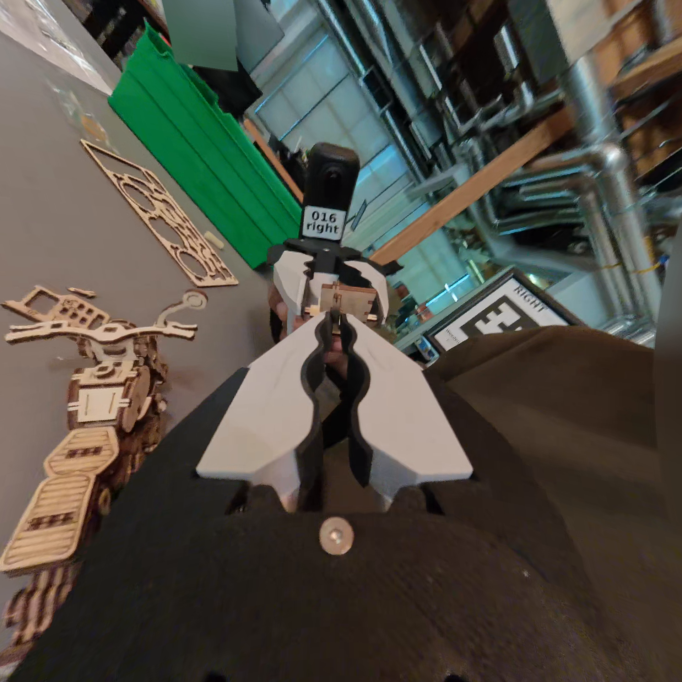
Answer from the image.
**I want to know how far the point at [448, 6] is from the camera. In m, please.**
3.264 m

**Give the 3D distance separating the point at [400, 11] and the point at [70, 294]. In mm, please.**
5139 mm

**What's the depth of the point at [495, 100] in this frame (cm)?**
321.8 cm

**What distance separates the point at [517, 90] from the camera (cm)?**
228.0 cm

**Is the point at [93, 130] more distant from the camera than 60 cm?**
No

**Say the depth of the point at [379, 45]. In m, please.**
4.074 m

